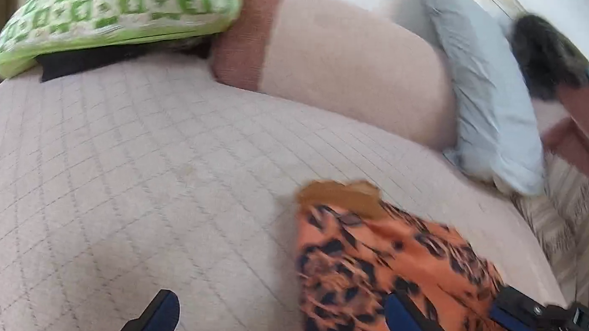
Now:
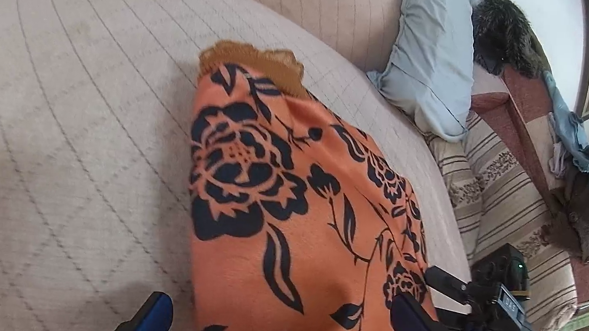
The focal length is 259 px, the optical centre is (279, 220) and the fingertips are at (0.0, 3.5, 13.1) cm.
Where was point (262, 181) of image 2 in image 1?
[354, 300]
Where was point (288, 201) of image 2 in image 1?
[376, 311]
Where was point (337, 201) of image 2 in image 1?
[417, 302]
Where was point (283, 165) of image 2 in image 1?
[369, 283]
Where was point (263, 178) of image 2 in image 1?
[355, 297]
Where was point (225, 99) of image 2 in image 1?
[319, 237]
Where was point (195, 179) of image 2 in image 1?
[304, 302]
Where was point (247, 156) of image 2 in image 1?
[341, 282]
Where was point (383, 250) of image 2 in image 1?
[470, 330]
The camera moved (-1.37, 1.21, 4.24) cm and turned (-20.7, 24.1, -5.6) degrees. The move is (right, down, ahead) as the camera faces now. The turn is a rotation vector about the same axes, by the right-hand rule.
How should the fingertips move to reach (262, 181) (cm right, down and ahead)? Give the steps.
Same point in image 1: (354, 300)
Lens distortion: too large to triangulate
Depth ≈ 11.5 cm
Right of the camera = (x - centre x) · depth / focal length = (262 - 279) · 11.5 / 259 = -0.8 cm
Down from the camera = (y - centre y) · depth / focal length = (181 - 220) · 11.5 / 259 = -1.7 cm
From the fingertips = (right, down, depth) - fingertips = (-0.8, -1.7, 11.5) - (0.0, 3.5, 13.1) = (-0.8, -5.2, -1.6) cm
Is that point where the fingertips would close? no
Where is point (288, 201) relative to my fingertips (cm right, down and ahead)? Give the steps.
Same point in image 1: (376, 311)
Lens distortion: too large to triangulate
Depth ≈ 11.7 cm
Right of the camera = (x - centre x) · depth / focal length = (288 - 279) · 11.7 / 259 = 0.4 cm
Down from the camera = (y - centre y) · depth / focal length = (201 - 220) · 11.7 / 259 = -0.9 cm
From the fingertips = (right, down, depth) - fingertips = (0.4, -0.9, 11.7) - (0.0, 3.5, 13.1) = (0.4, -4.4, -1.4) cm
Is that point where the fingertips would close? no
